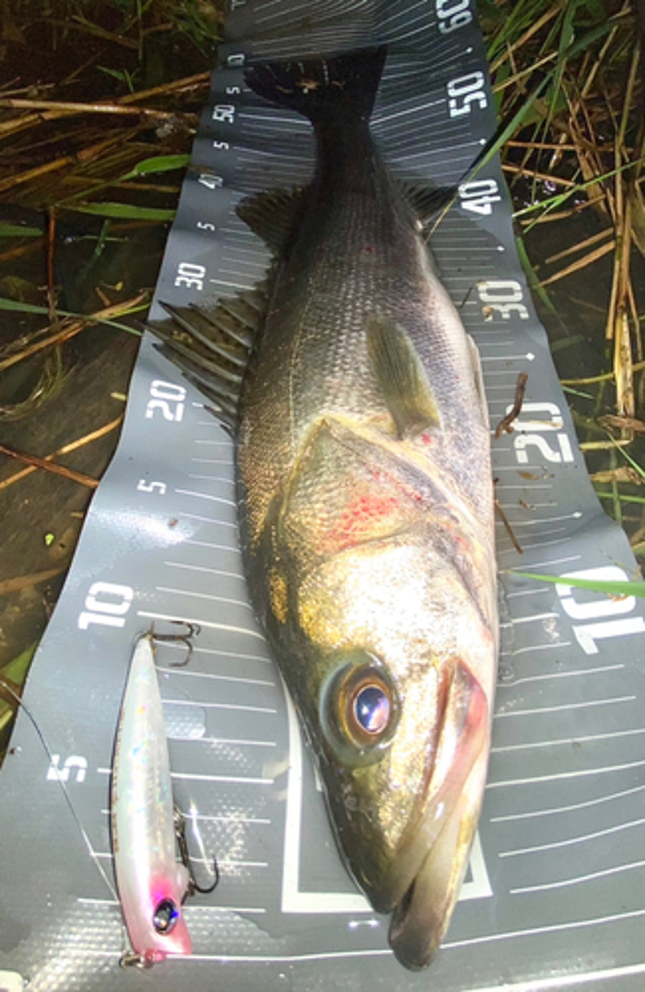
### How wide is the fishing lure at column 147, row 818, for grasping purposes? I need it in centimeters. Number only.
2.0

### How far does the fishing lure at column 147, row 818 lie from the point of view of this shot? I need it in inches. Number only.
10.0

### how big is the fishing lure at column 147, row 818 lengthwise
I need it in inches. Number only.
3.8

